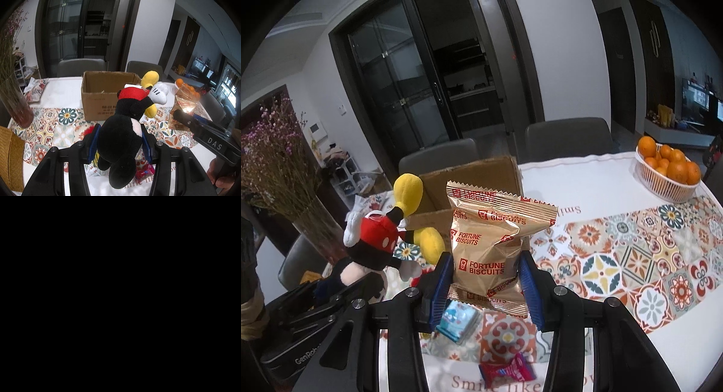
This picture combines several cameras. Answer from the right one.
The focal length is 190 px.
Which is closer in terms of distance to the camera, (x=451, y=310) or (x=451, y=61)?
(x=451, y=310)

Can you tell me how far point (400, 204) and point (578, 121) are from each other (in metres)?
0.708

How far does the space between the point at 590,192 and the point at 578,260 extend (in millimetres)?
218

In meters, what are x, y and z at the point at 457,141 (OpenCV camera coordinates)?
(-0.101, -0.251, 0.669)

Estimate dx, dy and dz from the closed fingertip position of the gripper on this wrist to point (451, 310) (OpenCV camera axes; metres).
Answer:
(-0.059, 0.144, 0.159)

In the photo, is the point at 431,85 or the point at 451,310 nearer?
the point at 451,310

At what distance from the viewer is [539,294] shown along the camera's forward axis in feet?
0.240

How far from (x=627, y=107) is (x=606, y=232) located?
289.9cm

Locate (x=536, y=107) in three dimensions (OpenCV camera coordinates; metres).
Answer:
(0.381, -0.739, 1.183)

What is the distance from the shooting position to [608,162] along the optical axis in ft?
1.723

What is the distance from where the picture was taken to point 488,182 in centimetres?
42.8

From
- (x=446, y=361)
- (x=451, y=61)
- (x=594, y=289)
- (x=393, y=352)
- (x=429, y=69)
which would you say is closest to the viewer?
(x=393, y=352)

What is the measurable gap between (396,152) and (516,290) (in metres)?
1.891

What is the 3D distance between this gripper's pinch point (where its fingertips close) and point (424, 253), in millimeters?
60

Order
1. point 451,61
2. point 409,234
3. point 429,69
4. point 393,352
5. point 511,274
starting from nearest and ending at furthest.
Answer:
point 393,352 → point 511,274 → point 409,234 → point 429,69 → point 451,61

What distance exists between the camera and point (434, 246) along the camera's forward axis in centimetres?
15.3

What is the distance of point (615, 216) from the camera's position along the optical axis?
0.368m

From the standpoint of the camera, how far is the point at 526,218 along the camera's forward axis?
3.87 inches

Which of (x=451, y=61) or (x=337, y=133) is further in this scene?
(x=451, y=61)

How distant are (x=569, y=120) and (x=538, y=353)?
2.383 ft

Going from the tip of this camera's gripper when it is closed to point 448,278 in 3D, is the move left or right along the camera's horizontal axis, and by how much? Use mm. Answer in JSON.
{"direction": "left", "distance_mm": 21}

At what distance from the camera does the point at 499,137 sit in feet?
9.130

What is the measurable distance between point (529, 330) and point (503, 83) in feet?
5.248

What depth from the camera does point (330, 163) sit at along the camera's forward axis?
1313 mm

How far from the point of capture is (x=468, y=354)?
0.799ft

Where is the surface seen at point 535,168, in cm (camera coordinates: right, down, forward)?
(16.9, -12.8, 59.5)

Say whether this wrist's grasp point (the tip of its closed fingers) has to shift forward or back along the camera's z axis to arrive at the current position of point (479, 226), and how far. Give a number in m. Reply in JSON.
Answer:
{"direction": "back", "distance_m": 0.022}
